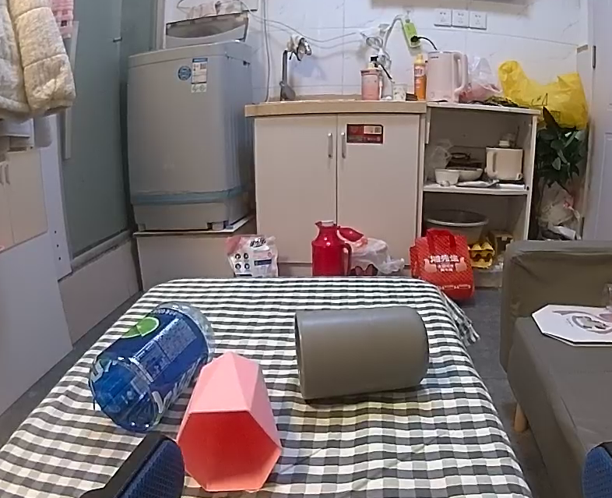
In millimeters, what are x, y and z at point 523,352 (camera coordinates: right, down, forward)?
(439, 207, 887)

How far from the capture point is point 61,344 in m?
1.52

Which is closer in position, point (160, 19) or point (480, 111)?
point (480, 111)

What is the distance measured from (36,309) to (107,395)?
1.32m

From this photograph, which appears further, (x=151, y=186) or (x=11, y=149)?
(x=151, y=186)

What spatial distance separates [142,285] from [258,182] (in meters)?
0.73

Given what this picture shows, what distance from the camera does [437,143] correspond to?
6.555 feet

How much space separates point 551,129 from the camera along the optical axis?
73.05 inches

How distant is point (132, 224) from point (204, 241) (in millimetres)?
389

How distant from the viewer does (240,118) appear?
6.682 feet

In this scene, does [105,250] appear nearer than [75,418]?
No

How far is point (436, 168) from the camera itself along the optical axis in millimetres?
2020

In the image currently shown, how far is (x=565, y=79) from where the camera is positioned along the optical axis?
1770mm

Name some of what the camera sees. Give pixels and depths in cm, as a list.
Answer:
- blue bottle [151,365]: 33.6 cm
- grey cup [361,353]: 35.2 cm
- pink cup [229,429]: 26.6 cm

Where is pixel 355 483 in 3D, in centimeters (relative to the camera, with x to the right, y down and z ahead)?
(2.7, 14.5, 27.3)

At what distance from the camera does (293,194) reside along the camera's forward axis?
6.602ft

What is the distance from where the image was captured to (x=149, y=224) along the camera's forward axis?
6.798 feet

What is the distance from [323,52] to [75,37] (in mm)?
1172
